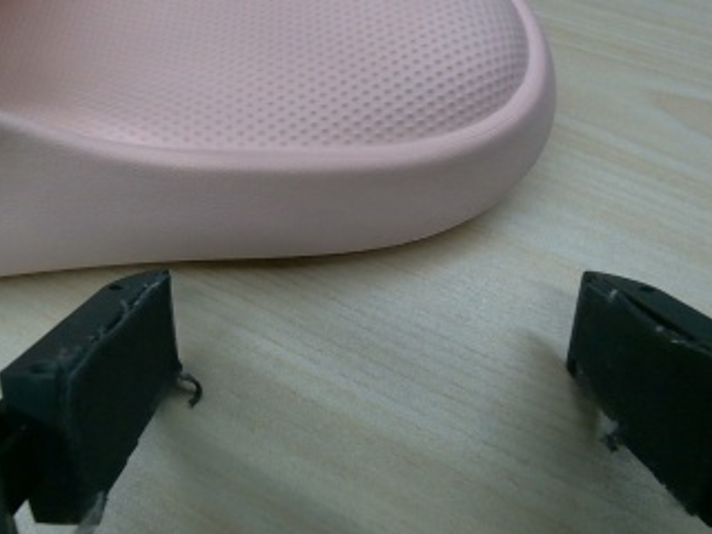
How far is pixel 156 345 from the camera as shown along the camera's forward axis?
3.17 inches

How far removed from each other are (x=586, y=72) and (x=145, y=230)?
0.144 metres

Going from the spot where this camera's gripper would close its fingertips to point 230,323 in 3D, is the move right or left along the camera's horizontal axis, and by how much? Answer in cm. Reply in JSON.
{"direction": "left", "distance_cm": 3.3}

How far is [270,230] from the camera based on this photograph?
10.7cm

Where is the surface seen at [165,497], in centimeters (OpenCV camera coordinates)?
(-3.8, 4.6, 9.5)

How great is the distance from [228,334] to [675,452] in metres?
0.086

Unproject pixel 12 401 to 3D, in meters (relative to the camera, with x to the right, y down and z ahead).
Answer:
(-0.043, 0.017, 0.058)

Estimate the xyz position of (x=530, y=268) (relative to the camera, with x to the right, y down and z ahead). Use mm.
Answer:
(44, 0, 124)

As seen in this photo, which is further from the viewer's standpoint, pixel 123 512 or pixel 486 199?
pixel 486 199

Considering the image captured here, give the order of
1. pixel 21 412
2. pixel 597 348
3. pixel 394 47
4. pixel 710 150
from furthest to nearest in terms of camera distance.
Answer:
pixel 710 150
pixel 394 47
pixel 597 348
pixel 21 412

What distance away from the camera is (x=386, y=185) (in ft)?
0.340

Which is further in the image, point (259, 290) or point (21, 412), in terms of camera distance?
point (259, 290)

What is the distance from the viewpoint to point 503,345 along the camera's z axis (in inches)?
4.47

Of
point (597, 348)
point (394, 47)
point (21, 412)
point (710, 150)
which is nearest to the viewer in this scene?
point (21, 412)

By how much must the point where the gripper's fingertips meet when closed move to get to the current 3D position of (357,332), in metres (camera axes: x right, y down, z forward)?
(-0.003, 0.009, 0.001)

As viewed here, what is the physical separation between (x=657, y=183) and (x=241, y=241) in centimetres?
11.5

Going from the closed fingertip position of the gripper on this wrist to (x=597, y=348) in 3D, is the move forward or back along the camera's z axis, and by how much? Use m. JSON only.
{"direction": "back", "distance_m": 0.028}

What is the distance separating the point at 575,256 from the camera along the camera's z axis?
12.6 centimetres

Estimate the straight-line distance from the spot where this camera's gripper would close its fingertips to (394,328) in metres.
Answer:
0.010

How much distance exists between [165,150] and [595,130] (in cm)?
12.3

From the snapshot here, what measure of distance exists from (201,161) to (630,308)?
0.080 metres

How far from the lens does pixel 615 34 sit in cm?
17.0

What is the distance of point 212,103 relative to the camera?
0.337 feet

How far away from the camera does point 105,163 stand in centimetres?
9.1

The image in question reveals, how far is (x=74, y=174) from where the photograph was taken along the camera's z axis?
0.302ft

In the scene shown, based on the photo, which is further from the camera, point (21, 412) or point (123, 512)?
point (123, 512)

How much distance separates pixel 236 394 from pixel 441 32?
93 millimetres
